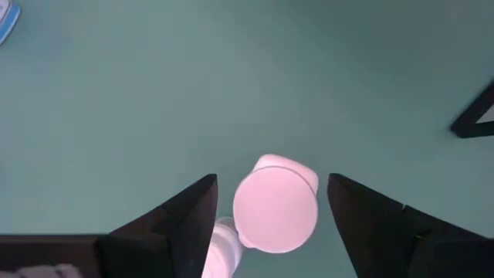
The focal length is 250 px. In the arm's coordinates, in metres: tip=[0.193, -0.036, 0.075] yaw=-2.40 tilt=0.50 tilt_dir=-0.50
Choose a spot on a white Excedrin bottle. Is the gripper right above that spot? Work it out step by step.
White Excedrin bottle: pixel (9, 18)
Spot straight below the gripper: (272, 182)
Offset right in the image ≈ -0.272 m
Offset up in the image ≈ 0.156 m
Image right, in the arm's axes = (cos(yaw), sin(yaw)) = (cos(-2.40), sin(-2.40)) = (-0.737, -0.675)
Image up, in the arm's axes = (-sin(yaw), cos(yaw)) = (0.675, -0.737)
Move = offset right * image right + offset up * image up = -0.272 * (-0.737, -0.675) + 0.156 * (0.675, -0.737) = (0.306, 0.069) m
New position = tip + move = (0.193, -0.036) + (0.306, 0.069) = (0.499, 0.033) m
Length of the move = sqrt(0.306^2 + 0.069^2) = 0.314 m
Lined up (within 0.02 m)? 0.314 >= 0.02, so no
